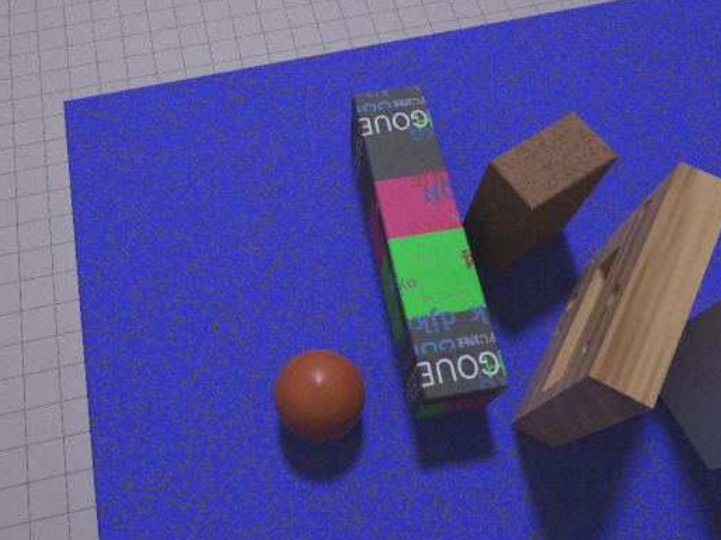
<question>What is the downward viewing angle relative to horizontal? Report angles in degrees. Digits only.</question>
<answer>65</answer>
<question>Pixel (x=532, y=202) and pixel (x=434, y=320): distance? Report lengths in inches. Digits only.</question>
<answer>3</answer>
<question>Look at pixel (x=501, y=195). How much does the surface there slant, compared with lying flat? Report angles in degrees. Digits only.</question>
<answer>90</answer>
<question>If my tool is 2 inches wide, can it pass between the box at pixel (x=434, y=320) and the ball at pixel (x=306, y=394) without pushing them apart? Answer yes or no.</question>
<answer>no</answer>
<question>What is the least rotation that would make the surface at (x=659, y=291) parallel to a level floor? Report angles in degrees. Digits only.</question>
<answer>0</answer>
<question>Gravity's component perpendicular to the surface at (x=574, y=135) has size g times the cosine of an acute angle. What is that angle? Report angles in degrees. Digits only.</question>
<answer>0</answer>
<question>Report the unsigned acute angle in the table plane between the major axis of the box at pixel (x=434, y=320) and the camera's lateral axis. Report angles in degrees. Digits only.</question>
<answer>79</answer>
